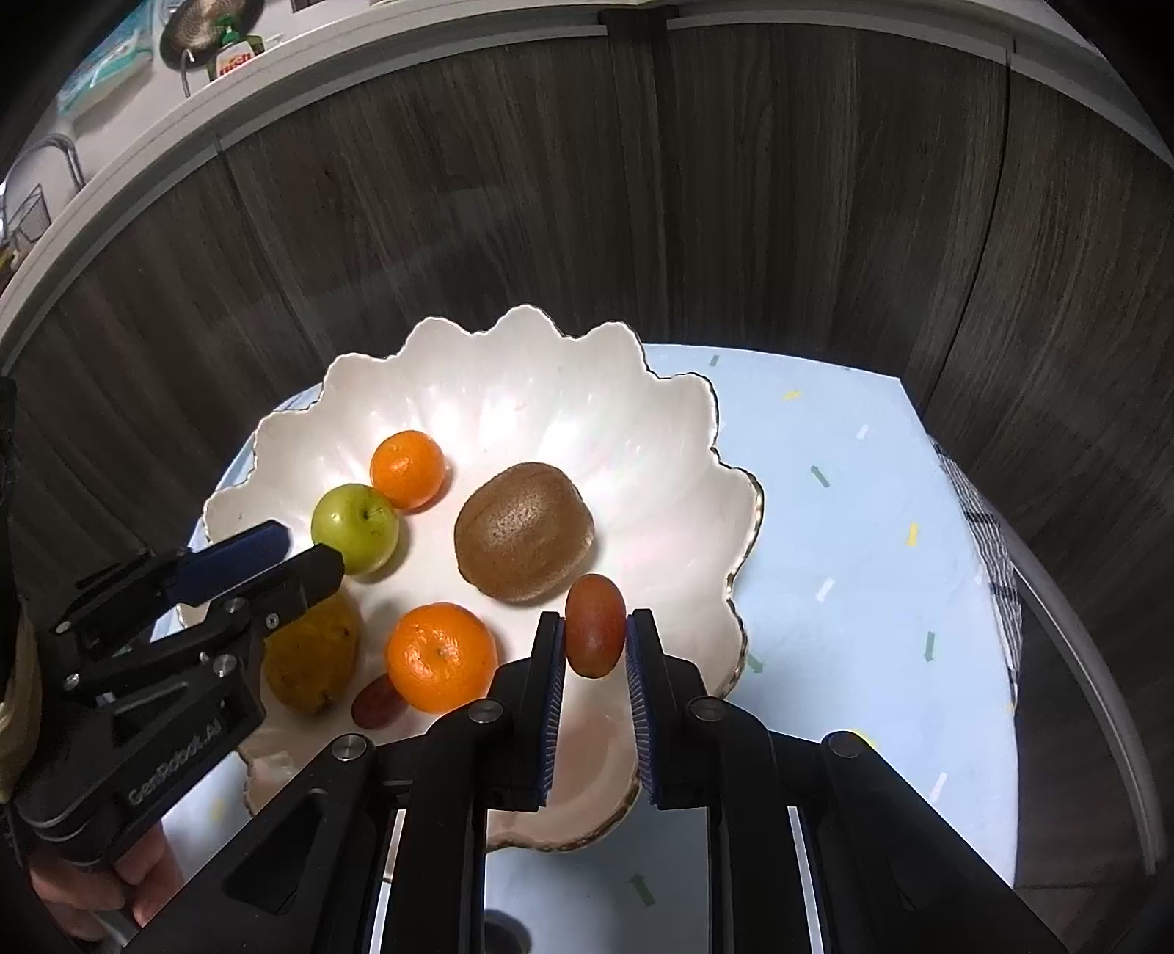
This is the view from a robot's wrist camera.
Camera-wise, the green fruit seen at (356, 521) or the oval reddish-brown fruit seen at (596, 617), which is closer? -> oval reddish-brown fruit
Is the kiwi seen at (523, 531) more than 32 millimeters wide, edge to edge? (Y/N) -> Y
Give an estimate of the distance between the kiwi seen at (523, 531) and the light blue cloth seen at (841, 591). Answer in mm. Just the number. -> 152
